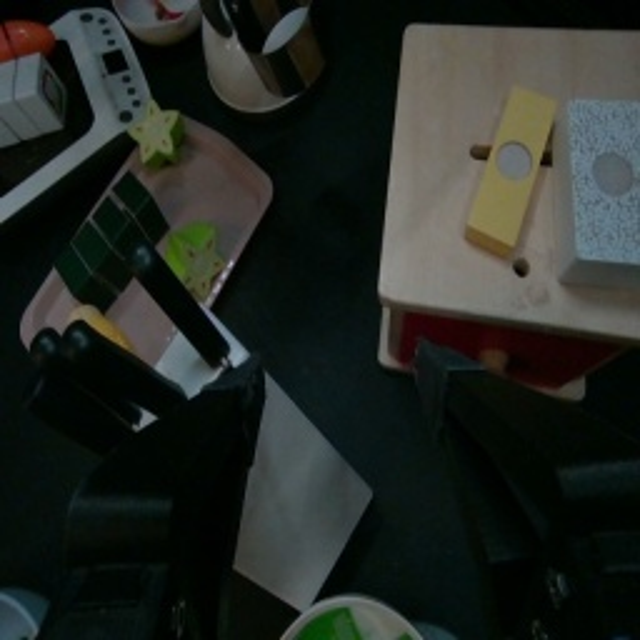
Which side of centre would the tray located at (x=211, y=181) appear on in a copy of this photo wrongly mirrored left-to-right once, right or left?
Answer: Right
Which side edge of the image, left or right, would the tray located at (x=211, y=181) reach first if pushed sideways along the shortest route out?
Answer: Left
